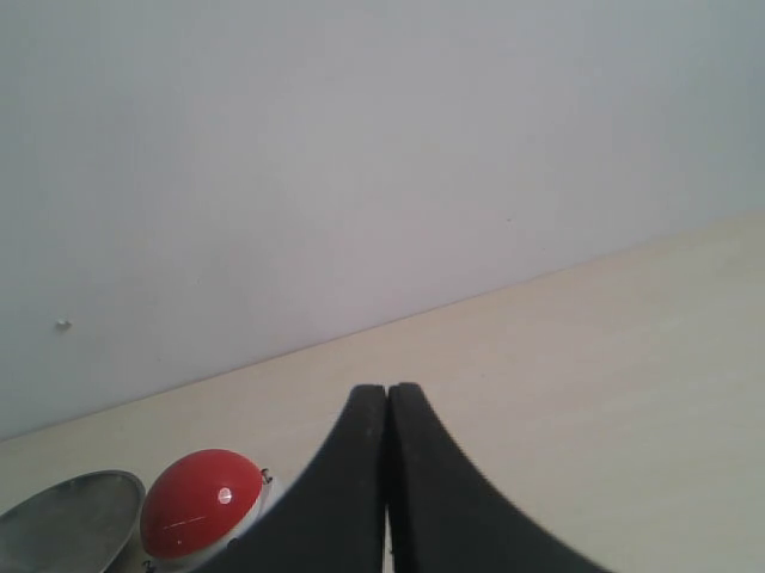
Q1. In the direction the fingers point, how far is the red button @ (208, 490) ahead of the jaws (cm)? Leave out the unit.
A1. 23.1

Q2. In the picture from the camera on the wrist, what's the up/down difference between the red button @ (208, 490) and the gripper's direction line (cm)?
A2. 21.7 down

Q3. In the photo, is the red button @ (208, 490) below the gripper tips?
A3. yes

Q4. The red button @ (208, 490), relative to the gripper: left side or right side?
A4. left

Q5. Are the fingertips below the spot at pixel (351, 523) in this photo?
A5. no

